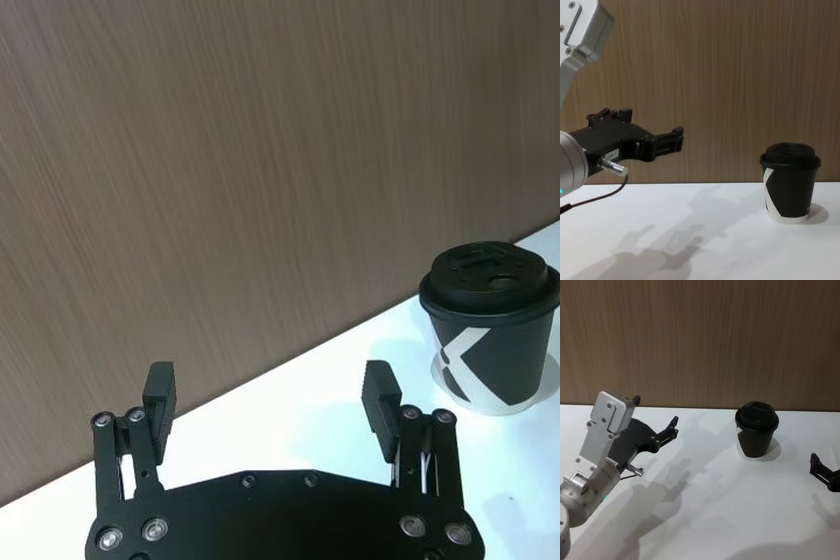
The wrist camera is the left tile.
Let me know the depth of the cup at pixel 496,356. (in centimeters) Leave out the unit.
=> 31.0
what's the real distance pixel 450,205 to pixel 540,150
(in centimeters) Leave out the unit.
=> 14.3
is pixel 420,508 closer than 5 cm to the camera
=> No.
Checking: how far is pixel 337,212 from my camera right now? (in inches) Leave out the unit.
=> 17.5
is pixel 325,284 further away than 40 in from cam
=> No.
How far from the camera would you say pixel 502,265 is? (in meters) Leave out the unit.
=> 0.319
